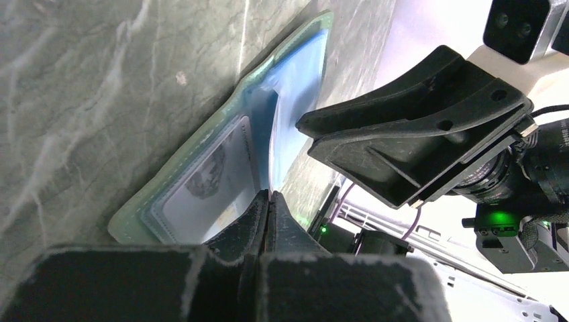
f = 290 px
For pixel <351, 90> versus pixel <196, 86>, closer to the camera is pixel <196, 86>.
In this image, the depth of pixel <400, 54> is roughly 51 cm.
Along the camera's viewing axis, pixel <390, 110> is 20 cm out.
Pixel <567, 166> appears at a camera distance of 20 cm.
